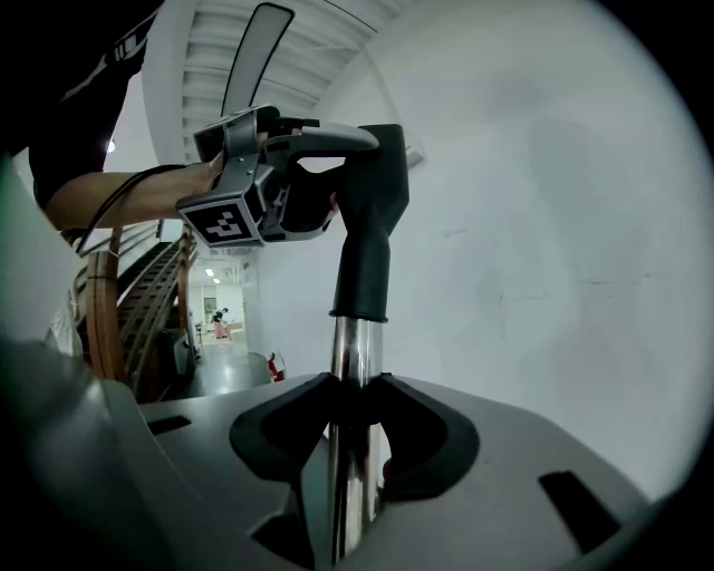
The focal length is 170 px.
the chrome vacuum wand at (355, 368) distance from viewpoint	97 millimetres.
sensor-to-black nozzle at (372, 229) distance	117 millimetres.
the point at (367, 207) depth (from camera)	126 millimetres.
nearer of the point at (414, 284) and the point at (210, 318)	The point at (414, 284).
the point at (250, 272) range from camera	2930 millimetres.
